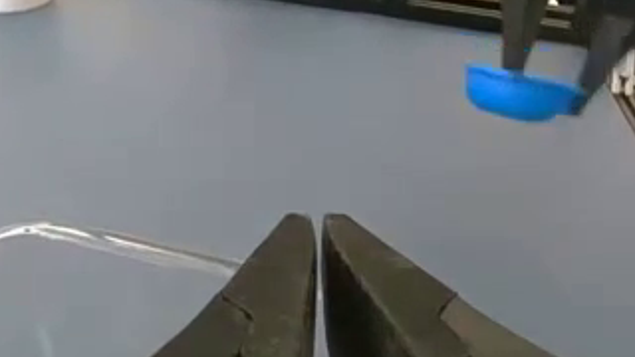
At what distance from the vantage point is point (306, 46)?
0.66 meters

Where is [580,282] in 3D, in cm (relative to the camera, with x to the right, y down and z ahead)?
(16.4, 6.5, 42.6)

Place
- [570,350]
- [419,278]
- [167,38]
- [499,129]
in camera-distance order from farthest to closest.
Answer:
[167,38] > [499,129] > [570,350] > [419,278]

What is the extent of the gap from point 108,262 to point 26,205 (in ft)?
0.26

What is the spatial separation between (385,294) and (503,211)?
417 millimetres

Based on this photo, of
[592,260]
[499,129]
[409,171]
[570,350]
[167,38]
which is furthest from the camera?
[167,38]

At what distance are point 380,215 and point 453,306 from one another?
37.6cm

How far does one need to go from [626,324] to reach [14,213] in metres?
0.38

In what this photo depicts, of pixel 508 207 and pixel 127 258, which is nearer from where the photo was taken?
pixel 127 258

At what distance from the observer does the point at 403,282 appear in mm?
80

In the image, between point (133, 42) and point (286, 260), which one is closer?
point (286, 260)

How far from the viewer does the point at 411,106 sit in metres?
0.58

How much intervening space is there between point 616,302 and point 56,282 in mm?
335

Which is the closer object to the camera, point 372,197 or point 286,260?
point 286,260

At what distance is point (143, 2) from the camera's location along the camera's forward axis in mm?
697

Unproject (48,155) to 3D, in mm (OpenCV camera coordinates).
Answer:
(-195, -16, 451)

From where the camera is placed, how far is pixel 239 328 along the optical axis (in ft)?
0.22

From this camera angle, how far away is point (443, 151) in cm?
52.9

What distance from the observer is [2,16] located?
627 millimetres

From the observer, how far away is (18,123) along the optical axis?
47.8 cm

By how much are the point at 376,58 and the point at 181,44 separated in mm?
197

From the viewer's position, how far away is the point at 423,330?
69 mm

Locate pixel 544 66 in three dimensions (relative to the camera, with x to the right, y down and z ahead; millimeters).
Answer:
(239, -120, 697)
